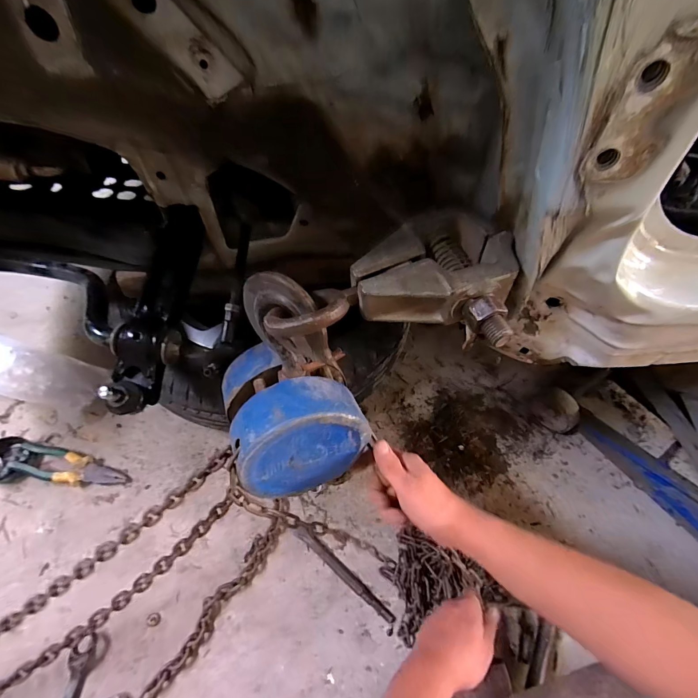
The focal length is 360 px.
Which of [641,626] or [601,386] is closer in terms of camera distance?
[641,626]

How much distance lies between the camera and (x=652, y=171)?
20.5 cm

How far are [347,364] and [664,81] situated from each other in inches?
18.37

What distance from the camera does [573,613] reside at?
29.2 cm

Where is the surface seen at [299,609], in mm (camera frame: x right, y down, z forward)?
(-73, 396, 545)

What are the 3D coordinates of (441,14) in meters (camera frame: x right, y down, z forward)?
(0.064, -0.231, 0.243)

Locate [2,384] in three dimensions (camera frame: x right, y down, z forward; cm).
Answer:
(-69.5, 7.2, 73.9)

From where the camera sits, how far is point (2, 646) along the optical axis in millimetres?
522

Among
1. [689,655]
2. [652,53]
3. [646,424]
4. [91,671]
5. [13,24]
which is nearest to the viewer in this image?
[652,53]

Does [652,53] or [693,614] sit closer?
[652,53]

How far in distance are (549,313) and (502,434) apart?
0.396 m

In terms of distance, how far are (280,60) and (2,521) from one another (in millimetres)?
819

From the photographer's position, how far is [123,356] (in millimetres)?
469

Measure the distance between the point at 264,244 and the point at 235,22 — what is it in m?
0.268

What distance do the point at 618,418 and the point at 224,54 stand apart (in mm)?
880

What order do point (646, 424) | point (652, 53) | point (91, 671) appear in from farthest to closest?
point (646, 424) → point (91, 671) → point (652, 53)

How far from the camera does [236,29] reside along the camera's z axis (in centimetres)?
34.4

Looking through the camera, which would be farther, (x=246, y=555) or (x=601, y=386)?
(x=601, y=386)

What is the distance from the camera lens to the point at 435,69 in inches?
11.27

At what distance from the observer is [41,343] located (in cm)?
85.8

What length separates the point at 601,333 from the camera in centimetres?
35.2

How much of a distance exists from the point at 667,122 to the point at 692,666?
0.354 m

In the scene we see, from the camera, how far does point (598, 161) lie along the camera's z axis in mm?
201
